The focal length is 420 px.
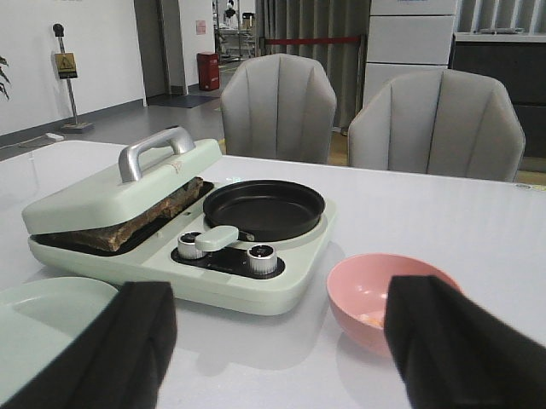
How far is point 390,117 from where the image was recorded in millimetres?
1306

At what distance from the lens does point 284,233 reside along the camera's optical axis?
1.634 feet

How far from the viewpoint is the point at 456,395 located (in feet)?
0.230

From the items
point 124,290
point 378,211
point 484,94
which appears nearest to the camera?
point 124,290

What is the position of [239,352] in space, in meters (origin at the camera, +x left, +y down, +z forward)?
(0.031, 0.158, 0.421)

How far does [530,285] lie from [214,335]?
389 millimetres

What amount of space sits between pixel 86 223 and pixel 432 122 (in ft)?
3.665

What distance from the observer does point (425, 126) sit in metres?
1.299

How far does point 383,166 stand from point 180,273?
3.278 ft

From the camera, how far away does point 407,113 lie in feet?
4.266

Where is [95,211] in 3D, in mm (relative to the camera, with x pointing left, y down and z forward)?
(189, 18, 453)

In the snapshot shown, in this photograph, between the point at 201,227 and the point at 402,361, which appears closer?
the point at 402,361

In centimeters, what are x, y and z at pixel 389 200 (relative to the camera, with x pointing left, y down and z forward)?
(-21.5, 1.1, 76.2)

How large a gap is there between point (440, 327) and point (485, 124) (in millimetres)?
1259

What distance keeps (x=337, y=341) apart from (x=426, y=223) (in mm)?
323

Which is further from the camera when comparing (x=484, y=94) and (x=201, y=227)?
(x=484, y=94)

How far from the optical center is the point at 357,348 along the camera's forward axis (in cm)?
42.5

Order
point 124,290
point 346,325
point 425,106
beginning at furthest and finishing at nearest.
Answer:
point 425,106 > point 346,325 > point 124,290

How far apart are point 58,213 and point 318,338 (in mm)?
318

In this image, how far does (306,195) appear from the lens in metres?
0.605

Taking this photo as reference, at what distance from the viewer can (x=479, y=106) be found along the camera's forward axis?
121.0 centimetres

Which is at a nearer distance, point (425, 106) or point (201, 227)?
point (201, 227)

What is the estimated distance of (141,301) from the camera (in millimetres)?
91
